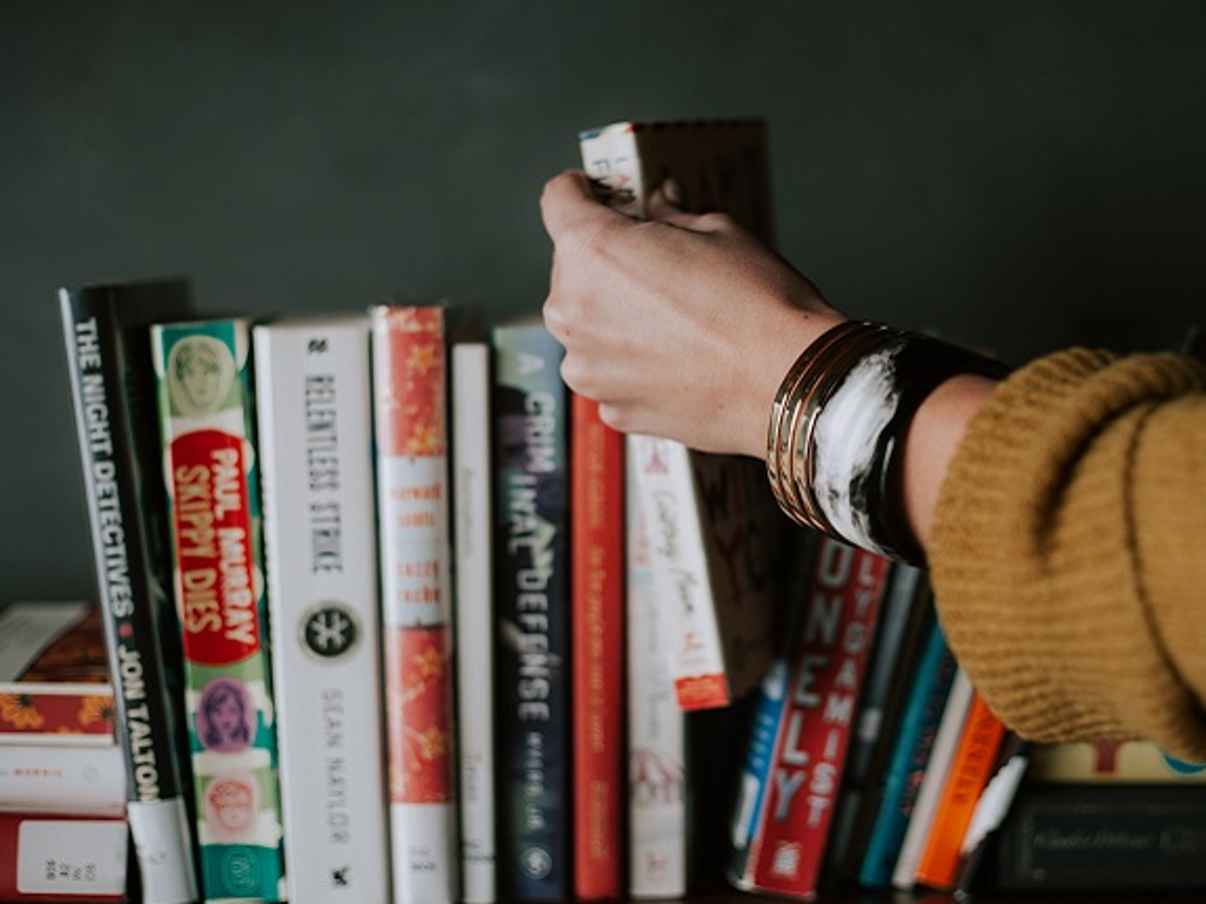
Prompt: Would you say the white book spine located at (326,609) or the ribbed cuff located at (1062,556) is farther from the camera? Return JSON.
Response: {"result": "white book spine"}

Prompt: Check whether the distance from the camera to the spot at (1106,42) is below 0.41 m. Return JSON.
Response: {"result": false}

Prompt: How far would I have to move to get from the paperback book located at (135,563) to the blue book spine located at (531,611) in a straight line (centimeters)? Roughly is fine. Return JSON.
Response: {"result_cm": 15}

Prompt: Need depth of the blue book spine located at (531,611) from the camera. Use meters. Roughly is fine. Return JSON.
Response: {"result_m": 0.84}

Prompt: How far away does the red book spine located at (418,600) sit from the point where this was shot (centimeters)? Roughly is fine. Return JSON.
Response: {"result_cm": 82}

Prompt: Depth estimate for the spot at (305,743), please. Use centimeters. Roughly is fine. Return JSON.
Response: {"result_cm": 83}

